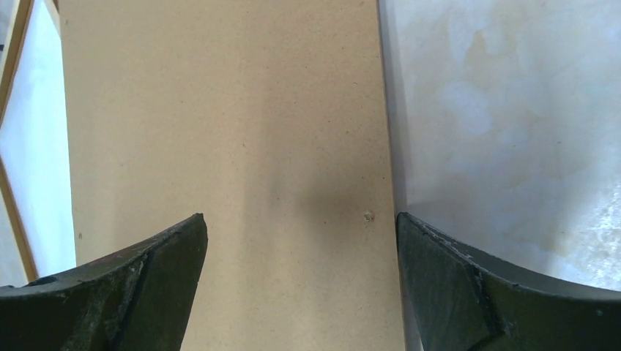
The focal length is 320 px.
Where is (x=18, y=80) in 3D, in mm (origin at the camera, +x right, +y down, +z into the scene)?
(-406, -136, 435)

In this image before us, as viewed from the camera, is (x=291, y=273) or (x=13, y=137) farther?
(x=13, y=137)

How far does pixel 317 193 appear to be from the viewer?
165 millimetres

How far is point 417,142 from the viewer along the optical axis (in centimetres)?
14.0

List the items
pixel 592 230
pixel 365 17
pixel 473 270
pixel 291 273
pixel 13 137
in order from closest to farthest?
1. pixel 473 270
2. pixel 592 230
3. pixel 365 17
4. pixel 291 273
5. pixel 13 137

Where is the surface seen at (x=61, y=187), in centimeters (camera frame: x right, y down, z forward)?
(-30.5, 1.2, 38.2)

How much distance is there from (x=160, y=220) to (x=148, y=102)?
9.0 centimetres

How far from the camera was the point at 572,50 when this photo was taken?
0.109 meters

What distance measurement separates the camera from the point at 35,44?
39.0 centimetres

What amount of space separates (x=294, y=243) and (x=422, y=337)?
0.261 feet

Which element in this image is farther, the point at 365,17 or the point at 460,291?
the point at 365,17

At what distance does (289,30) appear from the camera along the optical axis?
17.0 centimetres

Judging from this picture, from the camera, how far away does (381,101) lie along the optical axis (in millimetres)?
147

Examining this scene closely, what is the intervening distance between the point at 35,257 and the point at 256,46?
502 millimetres

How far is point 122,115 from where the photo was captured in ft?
0.843

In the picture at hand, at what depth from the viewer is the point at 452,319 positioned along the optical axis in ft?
0.310

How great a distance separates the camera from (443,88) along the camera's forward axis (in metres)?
0.132

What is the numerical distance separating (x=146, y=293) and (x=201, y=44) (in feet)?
0.549

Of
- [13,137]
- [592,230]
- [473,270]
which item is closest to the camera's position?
[473,270]

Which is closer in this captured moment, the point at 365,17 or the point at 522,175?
the point at 522,175

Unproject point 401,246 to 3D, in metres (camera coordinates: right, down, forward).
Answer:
(0.041, 0.031, 0.143)

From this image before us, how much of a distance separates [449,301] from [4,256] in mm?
735

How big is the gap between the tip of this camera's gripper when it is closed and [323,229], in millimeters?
20

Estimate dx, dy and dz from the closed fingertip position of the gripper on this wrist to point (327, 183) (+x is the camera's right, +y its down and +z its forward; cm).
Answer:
(1.3, -1.7, 1.3)

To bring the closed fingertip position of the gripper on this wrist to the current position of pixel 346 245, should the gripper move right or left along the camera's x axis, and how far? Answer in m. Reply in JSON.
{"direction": "right", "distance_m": 0.022}

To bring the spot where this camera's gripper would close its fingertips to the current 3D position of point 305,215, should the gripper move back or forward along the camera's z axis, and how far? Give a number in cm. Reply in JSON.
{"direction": "forward", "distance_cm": 2.1}

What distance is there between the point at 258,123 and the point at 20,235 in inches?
20.88
